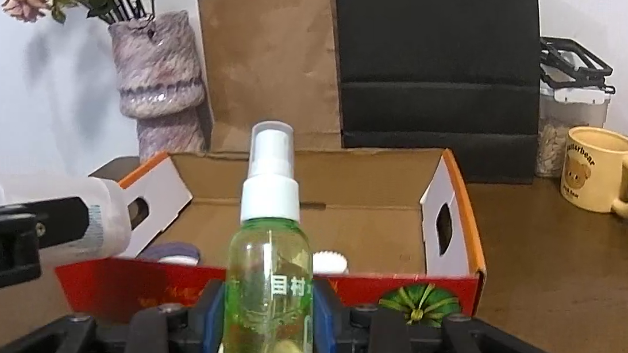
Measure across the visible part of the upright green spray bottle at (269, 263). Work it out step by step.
Actual size ≈ 2.8 cm
Edge pixels: (227, 262), (312, 265)
Size in the image = √((312 - 227)² + (265 - 262)²) = 85 px
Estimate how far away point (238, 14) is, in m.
0.583
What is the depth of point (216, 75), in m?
0.635
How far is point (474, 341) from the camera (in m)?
0.080
